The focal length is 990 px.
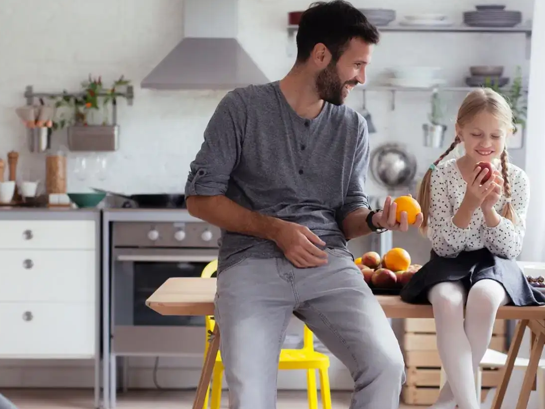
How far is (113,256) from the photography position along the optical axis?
15.2 feet

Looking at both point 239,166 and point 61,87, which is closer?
point 239,166

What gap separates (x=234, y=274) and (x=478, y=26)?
2.78m

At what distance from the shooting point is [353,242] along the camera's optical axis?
197 inches

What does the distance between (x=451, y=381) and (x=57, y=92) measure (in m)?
3.04

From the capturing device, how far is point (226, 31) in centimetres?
496

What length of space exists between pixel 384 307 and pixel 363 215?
0.26 meters

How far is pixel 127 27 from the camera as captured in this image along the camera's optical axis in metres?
5.12

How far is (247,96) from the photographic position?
2802mm

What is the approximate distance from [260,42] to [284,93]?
239 cm

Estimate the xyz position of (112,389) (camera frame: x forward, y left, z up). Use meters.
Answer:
(4.64, 0.74, -0.86)

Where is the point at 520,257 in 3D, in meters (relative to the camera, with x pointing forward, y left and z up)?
(4.35, -1.08, -0.23)

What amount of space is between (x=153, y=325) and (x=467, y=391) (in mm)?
2207

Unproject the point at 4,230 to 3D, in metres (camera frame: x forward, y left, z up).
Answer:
(4.60, 1.25, -0.12)

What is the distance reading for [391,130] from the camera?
5.23 meters

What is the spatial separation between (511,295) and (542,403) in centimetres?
91

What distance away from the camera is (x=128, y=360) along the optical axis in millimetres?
5103

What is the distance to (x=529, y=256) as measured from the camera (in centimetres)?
421

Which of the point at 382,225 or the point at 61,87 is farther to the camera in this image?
the point at 61,87

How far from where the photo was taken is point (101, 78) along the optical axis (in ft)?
16.8

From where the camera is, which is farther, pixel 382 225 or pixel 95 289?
pixel 95 289
